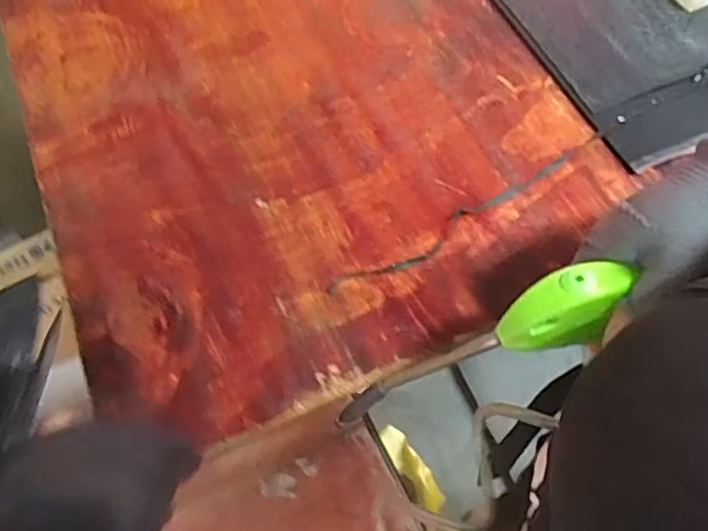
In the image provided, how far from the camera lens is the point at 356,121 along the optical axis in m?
0.483

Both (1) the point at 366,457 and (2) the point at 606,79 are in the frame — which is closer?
(2) the point at 606,79

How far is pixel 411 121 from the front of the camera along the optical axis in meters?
0.481

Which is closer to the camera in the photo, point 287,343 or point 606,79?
point 287,343

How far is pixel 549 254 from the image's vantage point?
416mm

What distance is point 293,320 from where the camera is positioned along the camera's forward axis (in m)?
0.403

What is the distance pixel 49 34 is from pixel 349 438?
0.444 meters

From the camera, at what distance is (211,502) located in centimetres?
55.7

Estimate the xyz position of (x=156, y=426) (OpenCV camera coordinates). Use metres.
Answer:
(-0.117, 0.095, 0.370)

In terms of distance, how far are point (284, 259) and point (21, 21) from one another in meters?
0.350

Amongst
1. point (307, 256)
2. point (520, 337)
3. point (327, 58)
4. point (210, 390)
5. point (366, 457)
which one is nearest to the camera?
point (520, 337)

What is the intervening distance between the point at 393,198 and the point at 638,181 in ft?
0.567

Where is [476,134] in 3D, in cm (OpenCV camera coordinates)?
(9.3, -9.9, 47.3)

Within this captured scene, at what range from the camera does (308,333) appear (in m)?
0.399

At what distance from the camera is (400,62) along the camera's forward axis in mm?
509

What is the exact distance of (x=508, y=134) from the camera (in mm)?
466

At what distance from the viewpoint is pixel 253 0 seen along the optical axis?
0.548 meters

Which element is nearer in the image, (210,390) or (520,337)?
(520,337)

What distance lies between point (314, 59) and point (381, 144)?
10.4 cm

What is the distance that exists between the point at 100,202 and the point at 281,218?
134 mm

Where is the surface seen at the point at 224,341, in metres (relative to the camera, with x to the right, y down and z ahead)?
(-0.082, 0.048, 0.399)

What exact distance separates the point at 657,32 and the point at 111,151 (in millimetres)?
441

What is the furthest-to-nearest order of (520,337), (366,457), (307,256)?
1. (366,457)
2. (307,256)
3. (520,337)
